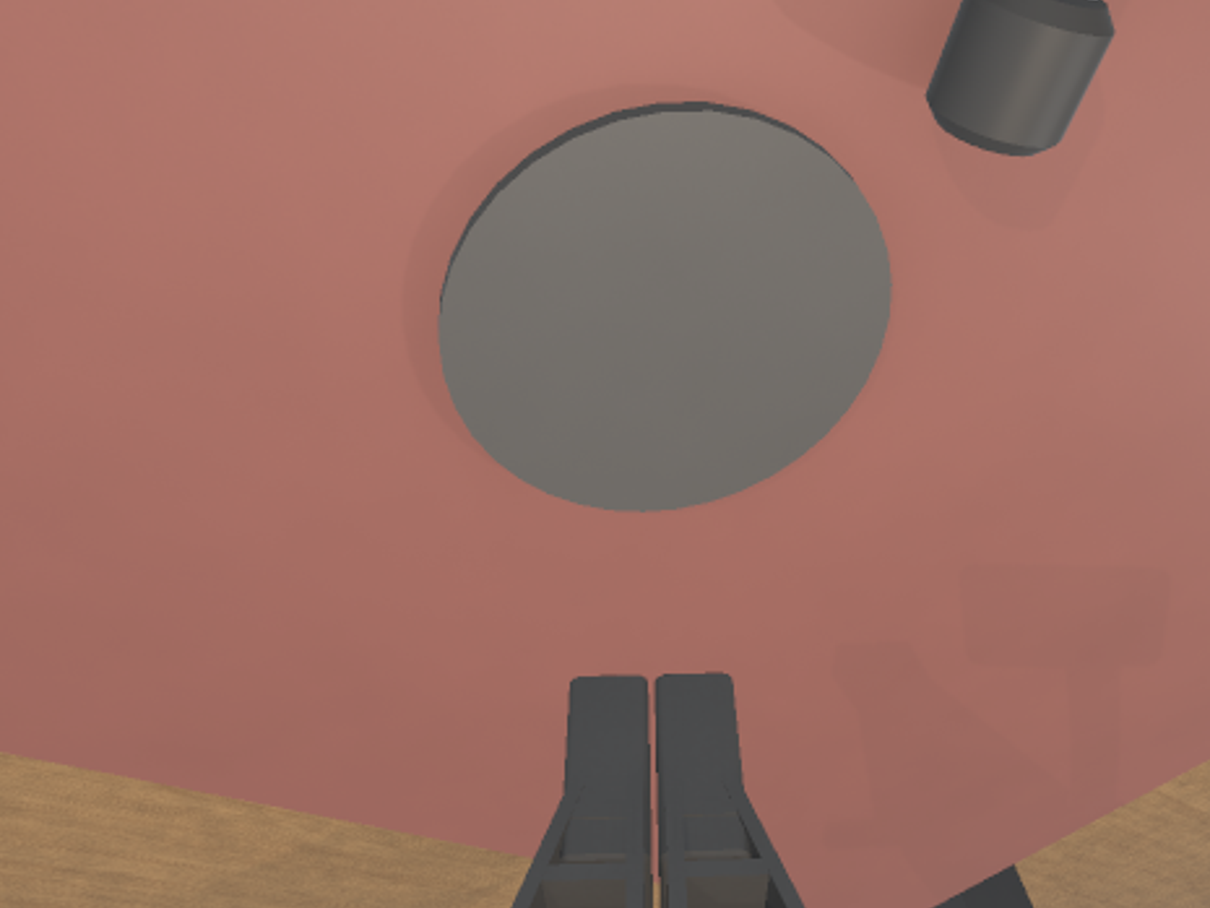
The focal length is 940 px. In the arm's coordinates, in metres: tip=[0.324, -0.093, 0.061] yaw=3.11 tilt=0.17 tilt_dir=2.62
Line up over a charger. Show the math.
Charger: at (1031, 29)
Going straight down, the gripper lands at: (566, 290)
Error right in the picture ≈ 0.074 m
Error up in the picture ≈ 0.049 m
Picture right, in the arm's axes = (cos(yaw), sin(yaw)) = (cos(3.11), sin(3.11)) = (-1.000, 0.032)
Picture up, in the arm's axes = (-sin(yaw), cos(yaw)) = (-0.032, -1.000)
Move = error right × picture right + error up × picture up = 0.074 × (-1.000, 0.032) + 0.049 × (-0.032, -1.000) = (-0.076, -0.047) m
Goal = tip + move = (0.324, -0.093) + (-0.076, -0.047) = (0.248, -0.140) m
Length of the move = √((-0.076)² + (-0.047)²) = 0.089 m
Lined up already (within 0.02 m)? 0.089 ≥ 0.02, so no
